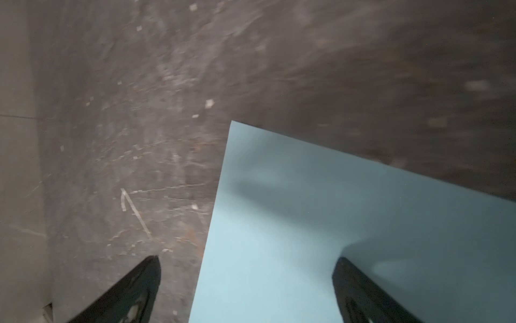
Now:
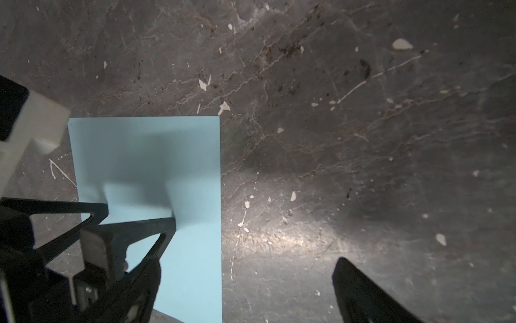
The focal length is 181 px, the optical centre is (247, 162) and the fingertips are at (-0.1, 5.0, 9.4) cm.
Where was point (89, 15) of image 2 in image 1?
[201, 41]
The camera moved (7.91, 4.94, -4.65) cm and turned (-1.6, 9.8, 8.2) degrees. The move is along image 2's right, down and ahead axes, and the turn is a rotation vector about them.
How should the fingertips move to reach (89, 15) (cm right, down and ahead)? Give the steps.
Same point in image 1: (201, 41)
Lens distortion: small
With the camera's turn undone = (201, 41) rotated by (1.6, -9.8, -8.2) degrees = (146, 35)
Disparity in x = 146 − 89 = 57 px
Pixels from centre = 146 − 247 = -101 px
Depth = (focal length × move right − pixels from centre × move ahead) / disparity = (181 × 7.91 − (-101) × (-4.65)) / 57 = (1431.71 − 469.65) / 57 = 962.06 / 57 = 16.9 cm
Right of the camera ≈ -14.7 cm
Down from the camera ≈ -12.9 cm
Offset = (right, down, depth) − fingertips = (-14.7, -12.9, 16.9) − (-0.1, 5.0, 9.4) = (-14.6, -17.9, 7.5) cm
Between the fingers? no
